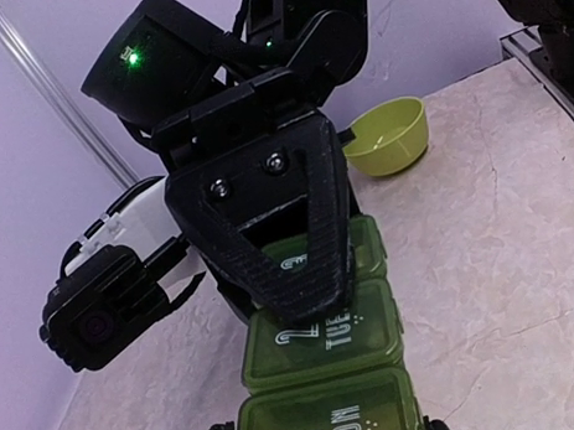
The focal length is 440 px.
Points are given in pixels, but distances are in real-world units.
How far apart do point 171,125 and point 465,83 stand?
51.0 centimetres

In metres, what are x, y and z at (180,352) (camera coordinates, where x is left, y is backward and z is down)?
(0.123, -0.474, 0.155)

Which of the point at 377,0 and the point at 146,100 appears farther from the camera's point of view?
the point at 377,0

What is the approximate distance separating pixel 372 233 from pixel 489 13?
62.0 cm

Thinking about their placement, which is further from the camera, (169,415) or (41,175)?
(41,175)

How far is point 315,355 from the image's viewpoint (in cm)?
9.8

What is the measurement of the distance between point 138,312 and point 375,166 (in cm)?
34.5

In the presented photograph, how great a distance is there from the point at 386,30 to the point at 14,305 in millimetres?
708

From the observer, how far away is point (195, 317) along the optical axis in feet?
1.680

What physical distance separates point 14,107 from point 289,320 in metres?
0.801

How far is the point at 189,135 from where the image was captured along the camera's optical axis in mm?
166

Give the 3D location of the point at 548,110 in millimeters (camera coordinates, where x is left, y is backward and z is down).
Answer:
(-274, -397, -113)

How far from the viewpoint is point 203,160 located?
6.48 inches

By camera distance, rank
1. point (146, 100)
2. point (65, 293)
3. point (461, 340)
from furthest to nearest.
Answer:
point (461, 340), point (146, 100), point (65, 293)

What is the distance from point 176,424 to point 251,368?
1.116 ft

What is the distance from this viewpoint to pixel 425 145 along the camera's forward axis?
46.6 cm

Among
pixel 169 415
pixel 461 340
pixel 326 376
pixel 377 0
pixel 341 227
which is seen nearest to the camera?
pixel 326 376

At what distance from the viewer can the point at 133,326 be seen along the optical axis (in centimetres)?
17.4

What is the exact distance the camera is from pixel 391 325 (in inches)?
3.87

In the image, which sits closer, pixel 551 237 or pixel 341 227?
pixel 341 227

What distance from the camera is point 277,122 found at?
0.167 metres

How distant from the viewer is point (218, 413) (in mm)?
362

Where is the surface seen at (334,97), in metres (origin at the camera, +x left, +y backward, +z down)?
(-0.077, -0.709, -0.196)
